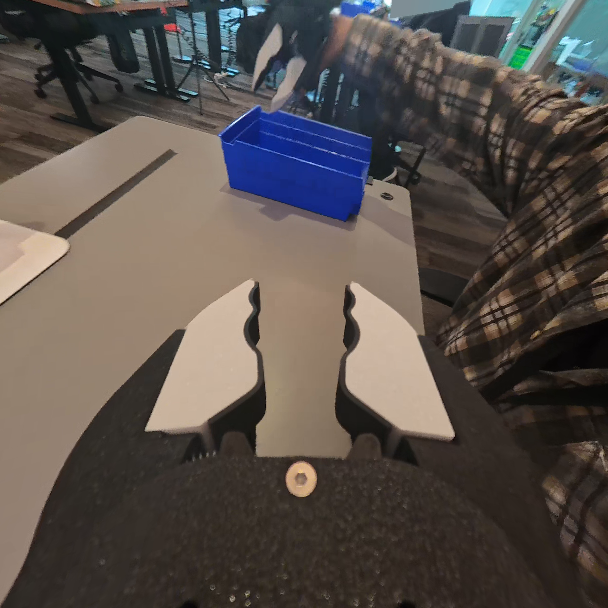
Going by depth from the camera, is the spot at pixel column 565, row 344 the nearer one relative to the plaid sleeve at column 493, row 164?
yes

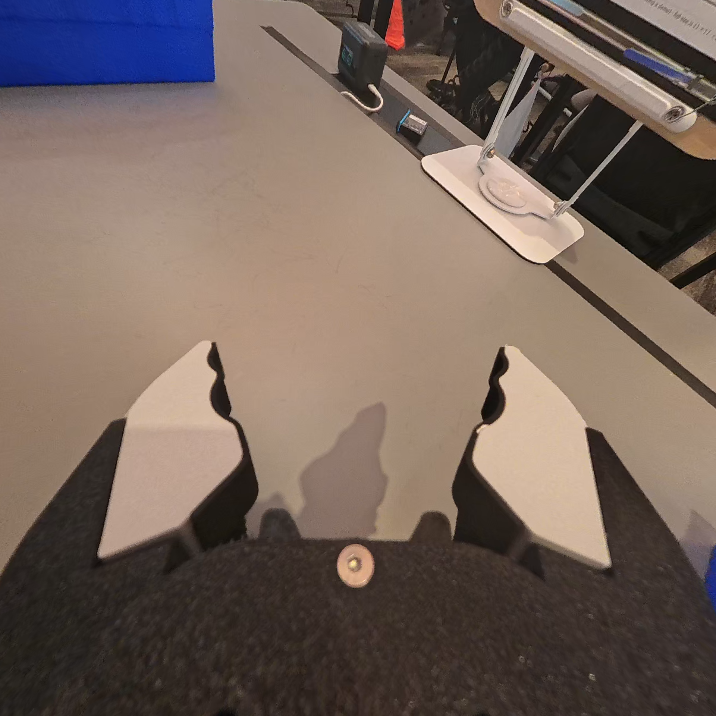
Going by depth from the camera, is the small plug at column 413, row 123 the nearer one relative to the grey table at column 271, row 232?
no

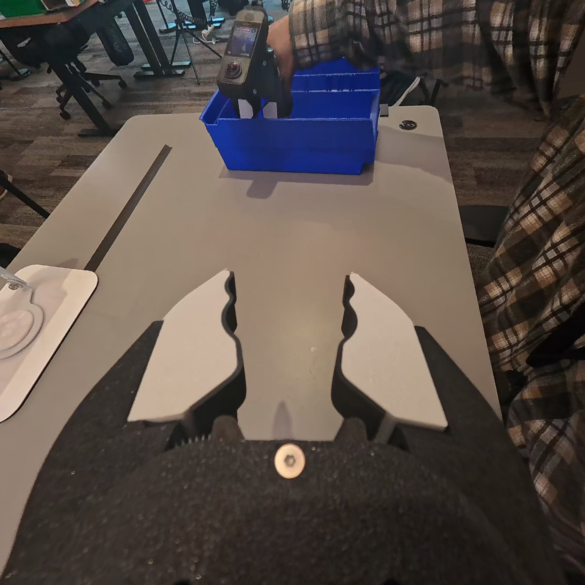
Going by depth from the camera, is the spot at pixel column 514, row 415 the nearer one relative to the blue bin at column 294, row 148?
yes

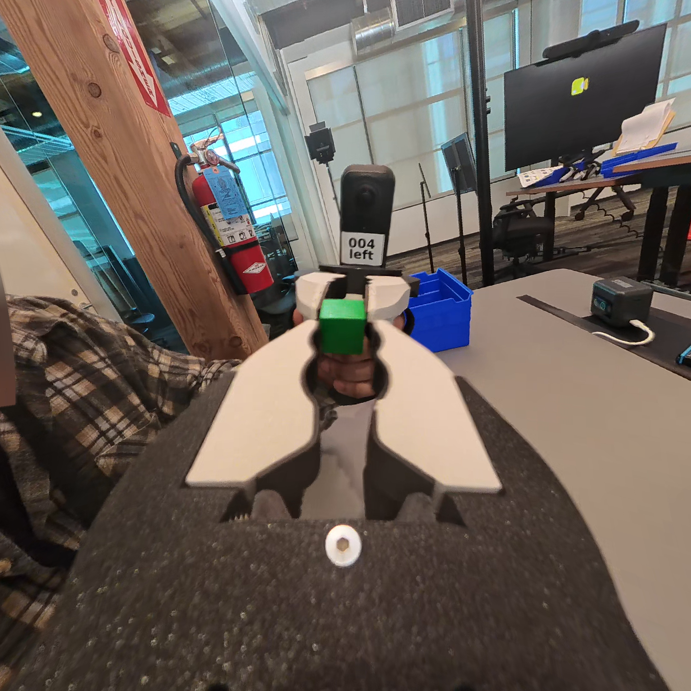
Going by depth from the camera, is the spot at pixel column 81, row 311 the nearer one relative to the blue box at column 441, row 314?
yes

